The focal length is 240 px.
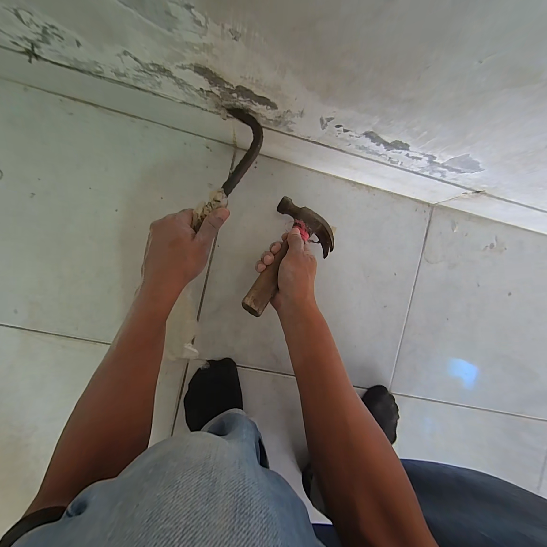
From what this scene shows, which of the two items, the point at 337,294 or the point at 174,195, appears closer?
the point at 174,195

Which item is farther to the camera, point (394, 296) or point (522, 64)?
point (394, 296)

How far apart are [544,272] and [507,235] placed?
0.130 meters

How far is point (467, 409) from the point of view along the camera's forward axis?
0.498 metres

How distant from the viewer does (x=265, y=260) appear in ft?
1.118

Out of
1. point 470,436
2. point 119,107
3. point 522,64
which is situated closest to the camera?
point 522,64

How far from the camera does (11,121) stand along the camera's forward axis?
1.269 ft

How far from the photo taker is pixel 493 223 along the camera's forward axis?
0.495 meters

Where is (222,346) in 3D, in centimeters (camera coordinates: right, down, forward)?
(-9.6, 13.8, 44.5)

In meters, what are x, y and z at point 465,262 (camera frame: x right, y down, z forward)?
(0.396, -0.024, 0.485)

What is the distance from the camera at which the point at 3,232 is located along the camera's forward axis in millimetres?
392

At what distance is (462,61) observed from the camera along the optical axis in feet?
0.628

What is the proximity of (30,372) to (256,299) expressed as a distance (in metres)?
0.434

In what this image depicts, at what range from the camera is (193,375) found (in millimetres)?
433

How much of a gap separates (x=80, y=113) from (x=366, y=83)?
454 millimetres

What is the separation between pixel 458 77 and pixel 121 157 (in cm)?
47.0

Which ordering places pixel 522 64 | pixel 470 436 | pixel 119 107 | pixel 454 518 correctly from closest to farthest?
1. pixel 522 64
2. pixel 454 518
3. pixel 119 107
4. pixel 470 436

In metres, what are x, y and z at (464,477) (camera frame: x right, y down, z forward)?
(0.218, 0.233, 0.268)

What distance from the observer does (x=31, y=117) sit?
0.388 metres

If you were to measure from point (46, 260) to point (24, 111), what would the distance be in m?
0.244

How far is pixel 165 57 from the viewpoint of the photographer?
0.257m

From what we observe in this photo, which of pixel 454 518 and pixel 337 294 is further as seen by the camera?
pixel 337 294

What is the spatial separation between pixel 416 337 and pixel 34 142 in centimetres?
78.1
